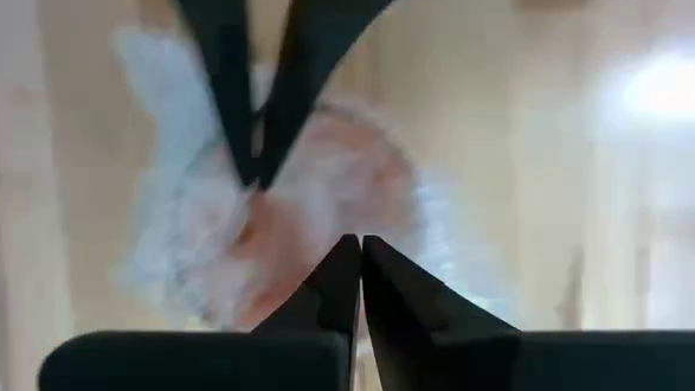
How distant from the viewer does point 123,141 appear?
21.4 cm

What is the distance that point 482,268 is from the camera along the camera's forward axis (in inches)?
10.05

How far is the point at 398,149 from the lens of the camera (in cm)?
23.9

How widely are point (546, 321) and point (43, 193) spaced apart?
32.7 cm

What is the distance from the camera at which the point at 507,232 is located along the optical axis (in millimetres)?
255

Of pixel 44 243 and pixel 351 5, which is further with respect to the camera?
pixel 44 243

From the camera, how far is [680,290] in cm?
27.9

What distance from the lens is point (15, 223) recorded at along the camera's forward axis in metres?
0.210

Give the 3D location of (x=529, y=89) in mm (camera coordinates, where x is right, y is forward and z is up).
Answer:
(116, 247, 68)

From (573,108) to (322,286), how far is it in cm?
24.7

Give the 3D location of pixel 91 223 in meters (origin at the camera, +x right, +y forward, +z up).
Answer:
(-0.148, 0.216, -0.016)

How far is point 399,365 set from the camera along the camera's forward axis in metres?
0.072

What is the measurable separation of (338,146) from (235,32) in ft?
0.488

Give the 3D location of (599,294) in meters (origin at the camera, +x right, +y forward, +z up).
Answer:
(0.175, 0.271, -0.069)

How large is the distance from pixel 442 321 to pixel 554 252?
9.32 inches

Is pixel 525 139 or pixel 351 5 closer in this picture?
pixel 351 5

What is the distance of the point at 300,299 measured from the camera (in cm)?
6.7

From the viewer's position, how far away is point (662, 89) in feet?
0.857

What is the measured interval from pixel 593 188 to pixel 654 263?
0.239 feet

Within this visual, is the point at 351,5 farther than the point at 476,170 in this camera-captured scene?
No

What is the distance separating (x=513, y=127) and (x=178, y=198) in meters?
0.212
